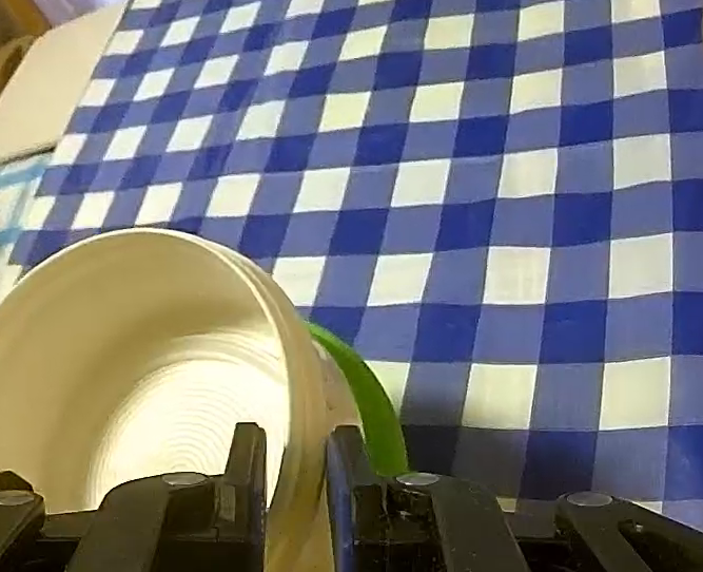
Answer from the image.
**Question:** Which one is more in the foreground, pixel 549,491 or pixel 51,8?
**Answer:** pixel 549,491

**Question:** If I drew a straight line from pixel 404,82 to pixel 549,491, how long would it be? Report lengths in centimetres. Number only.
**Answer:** 24.7

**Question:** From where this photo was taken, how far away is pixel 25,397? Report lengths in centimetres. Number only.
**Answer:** 20.1

